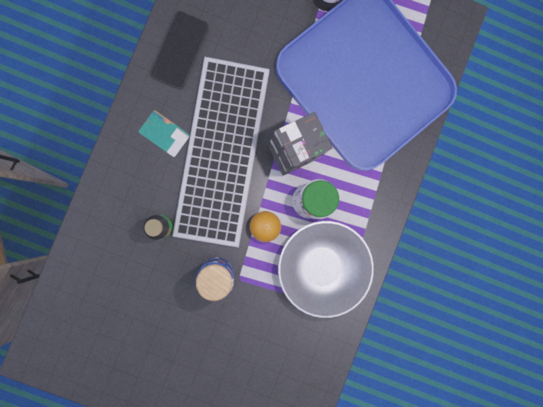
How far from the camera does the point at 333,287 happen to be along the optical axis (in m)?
0.95

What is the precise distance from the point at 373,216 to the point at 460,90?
3.622 feet

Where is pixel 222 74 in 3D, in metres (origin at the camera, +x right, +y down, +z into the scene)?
(-0.096, -0.253, 0.933)

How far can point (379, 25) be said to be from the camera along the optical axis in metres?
0.97

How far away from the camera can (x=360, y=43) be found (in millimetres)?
968

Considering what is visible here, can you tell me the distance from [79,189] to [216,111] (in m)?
0.31

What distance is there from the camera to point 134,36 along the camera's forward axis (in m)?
1.74

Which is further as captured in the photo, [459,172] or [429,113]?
[459,172]

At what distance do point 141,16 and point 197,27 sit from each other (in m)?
0.93

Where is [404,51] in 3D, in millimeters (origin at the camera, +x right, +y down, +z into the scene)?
(271, -310, 974)

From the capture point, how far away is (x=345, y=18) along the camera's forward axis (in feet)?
3.17

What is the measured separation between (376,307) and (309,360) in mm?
893

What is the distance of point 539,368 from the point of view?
1823 mm

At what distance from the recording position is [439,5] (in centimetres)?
98.8

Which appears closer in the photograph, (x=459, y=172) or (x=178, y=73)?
(x=178, y=73)

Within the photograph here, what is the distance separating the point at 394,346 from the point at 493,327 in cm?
38.8

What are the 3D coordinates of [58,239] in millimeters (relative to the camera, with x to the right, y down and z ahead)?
(-411, 70, 919)

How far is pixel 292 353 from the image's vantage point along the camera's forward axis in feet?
3.11

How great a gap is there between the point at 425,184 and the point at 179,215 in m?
1.17

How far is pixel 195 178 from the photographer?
92.5 centimetres
